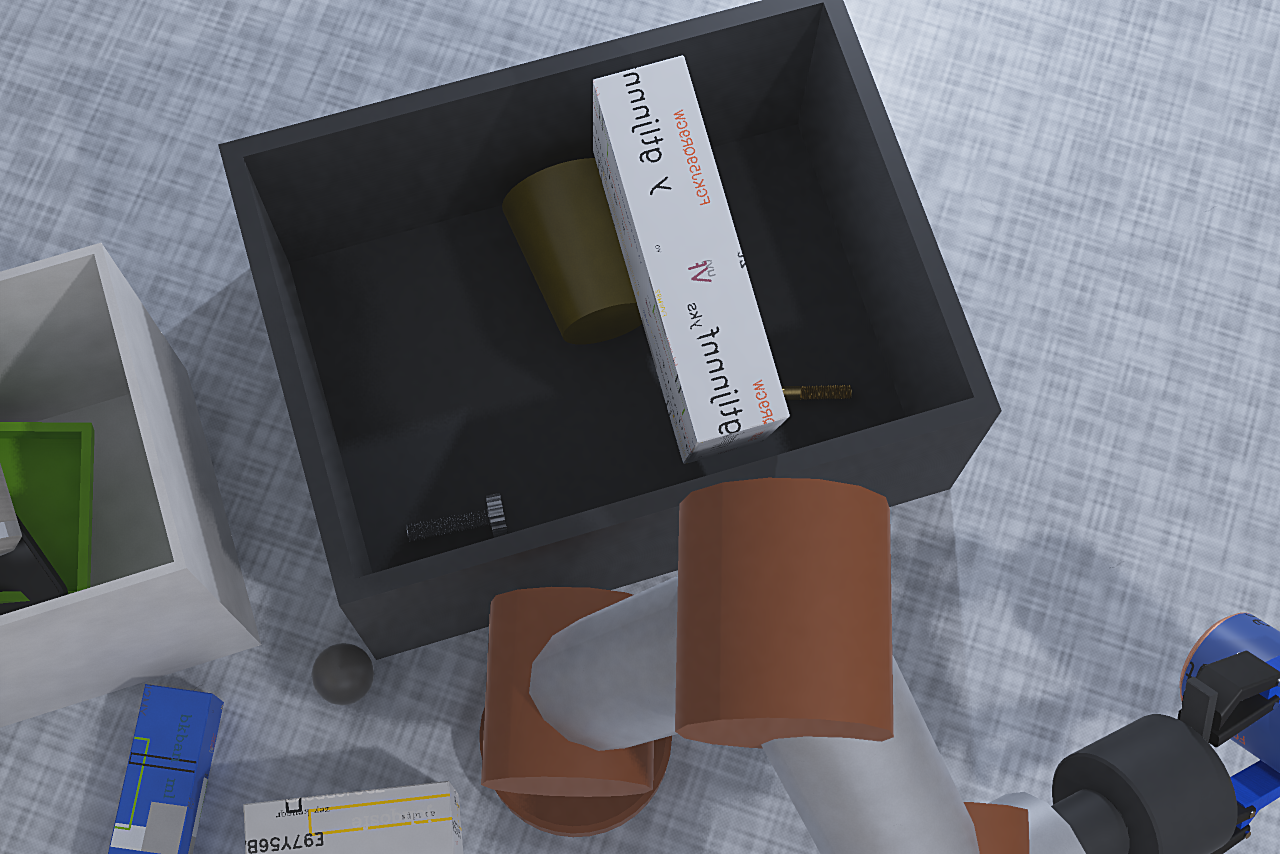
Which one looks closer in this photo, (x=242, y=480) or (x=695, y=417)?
(x=695, y=417)

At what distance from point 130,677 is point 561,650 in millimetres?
372

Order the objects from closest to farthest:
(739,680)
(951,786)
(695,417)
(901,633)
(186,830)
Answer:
(739,680) < (951,786) < (695,417) < (186,830) < (901,633)

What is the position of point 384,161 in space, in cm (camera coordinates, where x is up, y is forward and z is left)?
(17.1, 117.0, 16.4)

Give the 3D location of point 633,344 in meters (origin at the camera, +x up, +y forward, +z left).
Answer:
(0.057, 1.254, 0.004)

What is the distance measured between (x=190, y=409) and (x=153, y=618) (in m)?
0.194

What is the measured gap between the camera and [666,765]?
113.9 centimetres

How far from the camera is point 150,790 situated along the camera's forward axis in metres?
1.124

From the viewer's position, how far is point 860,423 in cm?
123.9

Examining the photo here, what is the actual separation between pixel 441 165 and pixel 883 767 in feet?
1.875

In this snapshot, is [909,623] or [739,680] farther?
[909,623]

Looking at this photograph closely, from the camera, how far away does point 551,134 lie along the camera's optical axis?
1205 mm

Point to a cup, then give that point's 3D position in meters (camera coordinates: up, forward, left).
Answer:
(574, 251), at (0.115, 1.189, 0.043)

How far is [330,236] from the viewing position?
1248 mm

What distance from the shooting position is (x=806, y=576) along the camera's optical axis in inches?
29.32

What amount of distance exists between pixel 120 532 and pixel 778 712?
0.627 meters

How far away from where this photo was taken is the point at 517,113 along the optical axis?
116.3cm

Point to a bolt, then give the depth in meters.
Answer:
(464, 522), 1.196 meters

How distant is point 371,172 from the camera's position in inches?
46.40
